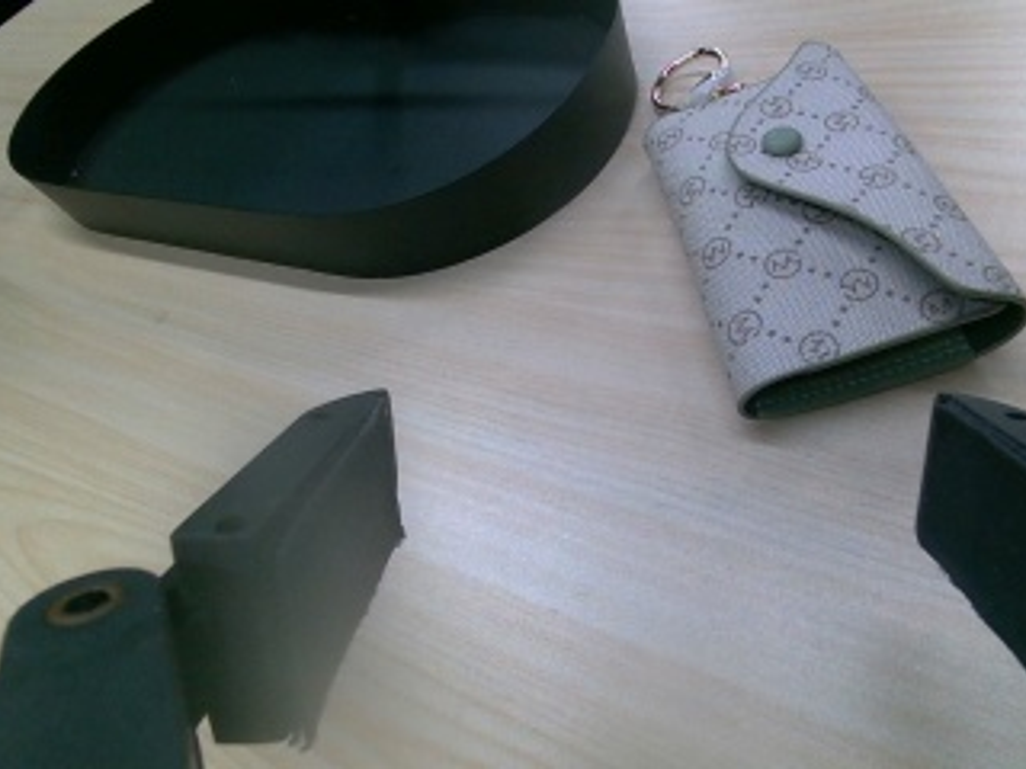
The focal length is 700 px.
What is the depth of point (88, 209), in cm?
28.0
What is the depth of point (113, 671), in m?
0.052
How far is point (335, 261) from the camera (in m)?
0.231
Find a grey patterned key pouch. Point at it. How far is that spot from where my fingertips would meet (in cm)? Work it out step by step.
Where the fingertips would meet: at (650, 424), depth ≈ 11.2 cm
Grey patterned key pouch: at (857, 289), depth ≈ 15.6 cm
Ahead = object depth - fingertip depth = 15.6 - 11.2 = 4.4 cm
Right of the fingertips ≈ 5.0 cm
Down from the fingertips ≈ -2.8 cm
Straight-line distance = sqrt(ahead^2 + right^2 + down^2) = sqrt(4.4^2 + 5.0^2 + (-2.8)^2) = 7.2 cm
